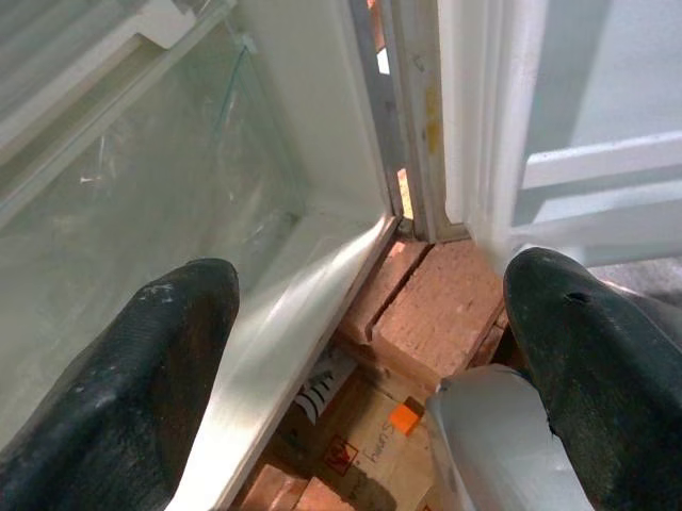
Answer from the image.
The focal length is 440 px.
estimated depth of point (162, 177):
30.4 centimeters
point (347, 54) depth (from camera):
29.7 centimeters
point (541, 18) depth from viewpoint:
17.6 centimeters
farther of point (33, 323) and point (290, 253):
point (290, 253)
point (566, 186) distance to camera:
26.3 centimeters
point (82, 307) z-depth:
29.1 centimeters
